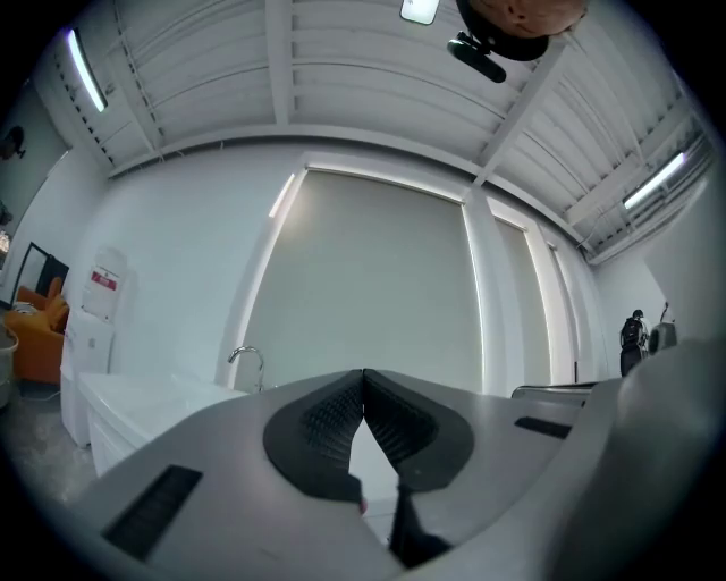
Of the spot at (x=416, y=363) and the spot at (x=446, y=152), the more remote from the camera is the spot at (x=446, y=152).
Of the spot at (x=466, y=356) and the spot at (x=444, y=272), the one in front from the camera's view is the spot at (x=466, y=356).
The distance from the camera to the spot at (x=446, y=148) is 1189 millimeters.
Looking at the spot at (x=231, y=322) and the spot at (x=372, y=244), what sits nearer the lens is the spot at (x=231, y=322).
